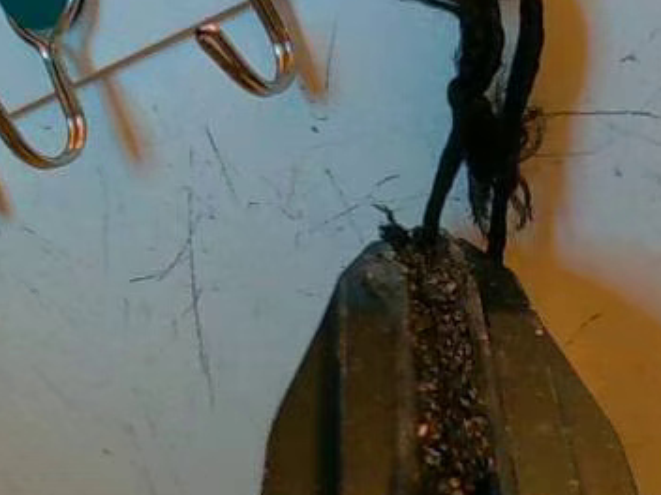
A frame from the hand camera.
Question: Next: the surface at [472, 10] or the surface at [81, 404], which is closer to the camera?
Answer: the surface at [472, 10]

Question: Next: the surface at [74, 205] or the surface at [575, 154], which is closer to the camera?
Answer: the surface at [575, 154]

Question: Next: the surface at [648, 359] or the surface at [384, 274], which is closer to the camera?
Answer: the surface at [384, 274]

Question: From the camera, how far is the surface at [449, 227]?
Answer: 4.8 in

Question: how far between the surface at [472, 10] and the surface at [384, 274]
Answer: 1.4 in

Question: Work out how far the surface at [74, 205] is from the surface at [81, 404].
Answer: 2.2 in

